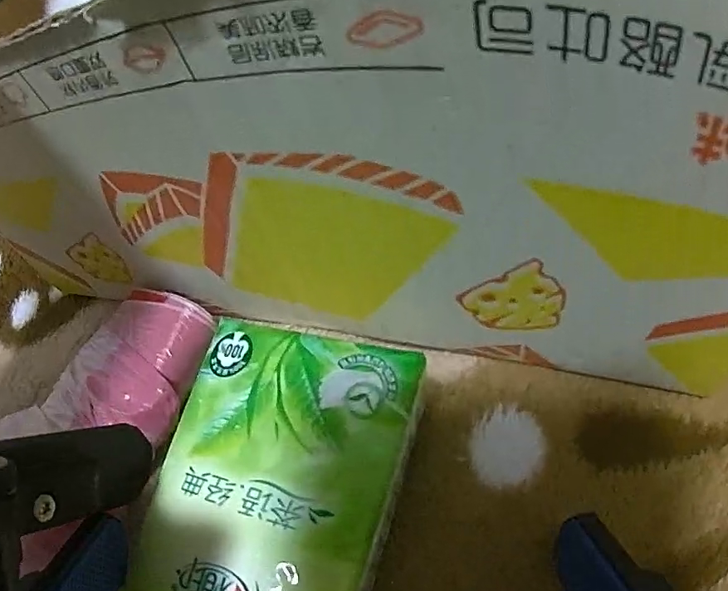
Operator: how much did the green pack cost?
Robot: Can't tell the price from the photo.
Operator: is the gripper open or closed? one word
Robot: open
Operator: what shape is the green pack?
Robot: a flat rectangular block
Operator: The cardboard box at (428, 168) is how far from the camera? Give it in cm. Just the number.
Robot: 8.5
